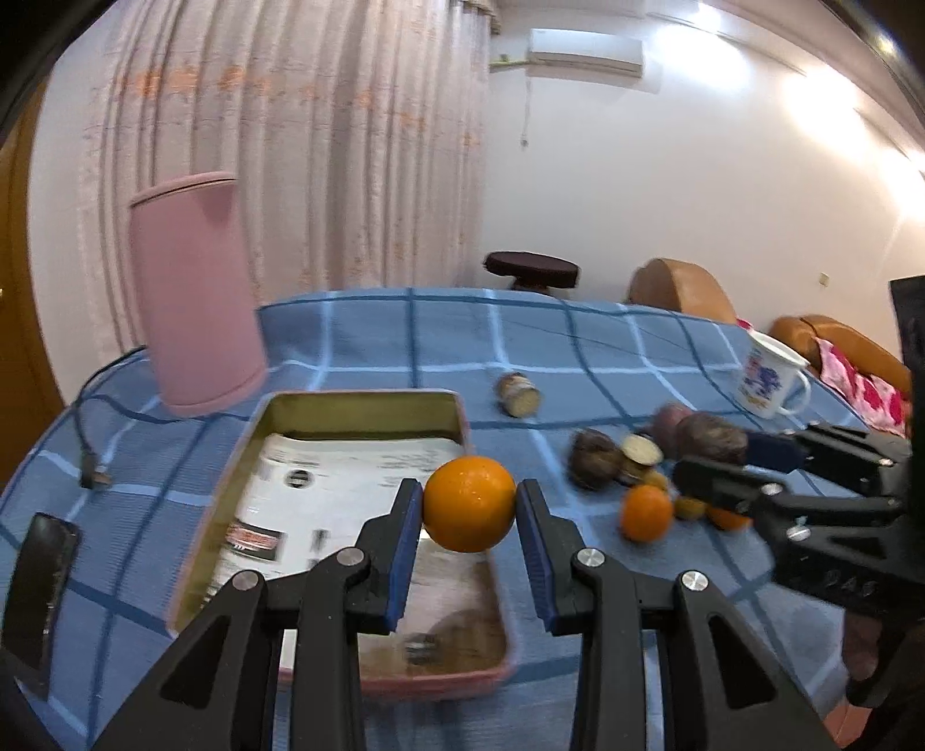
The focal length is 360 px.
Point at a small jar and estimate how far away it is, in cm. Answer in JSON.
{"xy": [518, 397], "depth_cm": 31.6}
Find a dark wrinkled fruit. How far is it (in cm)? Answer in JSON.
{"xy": [708, 437], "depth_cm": 12.9}
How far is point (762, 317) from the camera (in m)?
2.107
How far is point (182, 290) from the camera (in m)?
0.228
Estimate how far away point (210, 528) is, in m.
0.142
